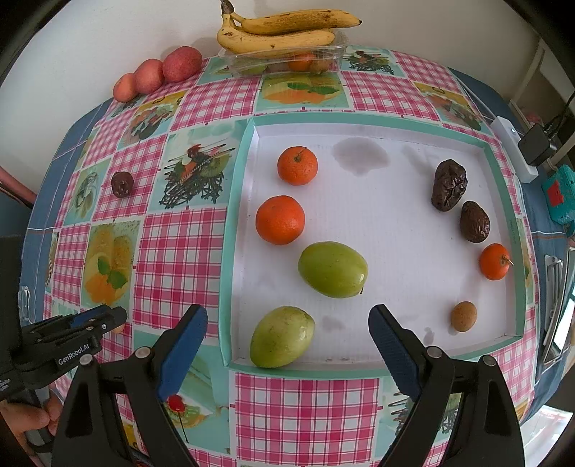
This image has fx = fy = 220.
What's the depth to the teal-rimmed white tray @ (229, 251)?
About 6.7 in

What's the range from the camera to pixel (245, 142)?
About 7.6 in

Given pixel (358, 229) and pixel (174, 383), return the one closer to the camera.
Pixel (174, 383)

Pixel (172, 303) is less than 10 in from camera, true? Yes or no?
Yes

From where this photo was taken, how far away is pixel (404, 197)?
About 7.3 in

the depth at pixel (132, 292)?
About 7.6 in

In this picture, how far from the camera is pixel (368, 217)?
About 7.2 in

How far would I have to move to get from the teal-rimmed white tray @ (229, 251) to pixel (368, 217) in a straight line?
About 4.8 in

